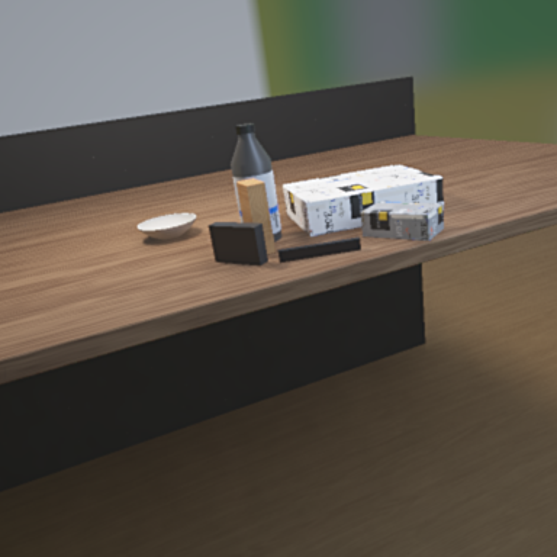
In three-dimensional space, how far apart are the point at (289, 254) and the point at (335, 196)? 162 mm.
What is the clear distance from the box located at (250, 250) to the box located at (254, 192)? 14 mm.
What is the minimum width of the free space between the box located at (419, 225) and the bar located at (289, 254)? 53 mm.
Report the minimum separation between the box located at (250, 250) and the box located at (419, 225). 164 mm.
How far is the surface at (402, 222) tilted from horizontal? 90 deg.
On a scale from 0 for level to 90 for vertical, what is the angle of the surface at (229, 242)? 90 deg.
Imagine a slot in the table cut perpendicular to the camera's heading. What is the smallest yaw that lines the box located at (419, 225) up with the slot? 37 deg.
